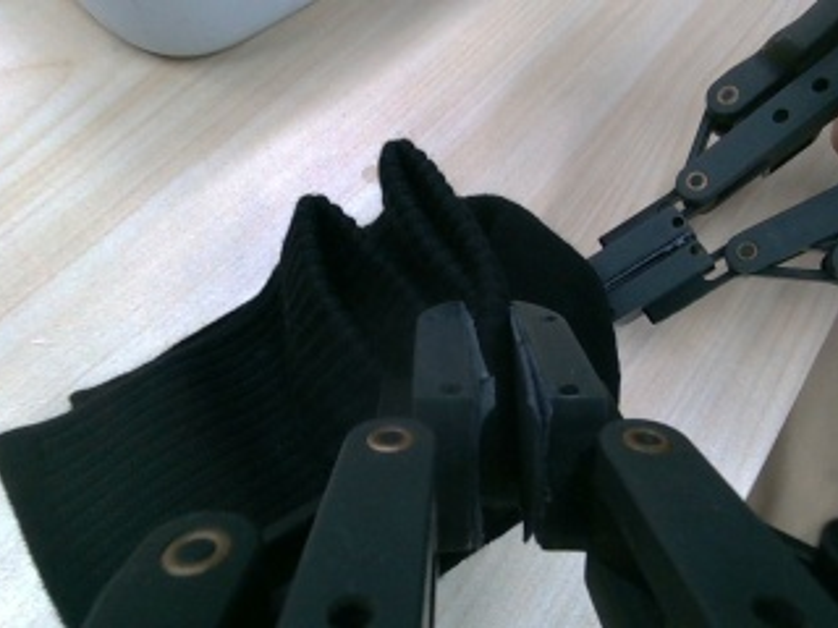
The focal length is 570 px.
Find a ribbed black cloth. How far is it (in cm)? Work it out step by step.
Pixel: (210, 433)
Edge pixels: (3, 480), (562, 242)
Apparent size = sqrt((562 - 3)^2 + (480 - 242)^2) = 608 px
True size: about 13.2 cm
Distance = focal length * true size / apparent size = 570 * 13.2 / 608 = 12.4 cm
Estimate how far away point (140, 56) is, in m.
0.17
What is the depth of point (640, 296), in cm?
14.7
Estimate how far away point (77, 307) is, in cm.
14.5
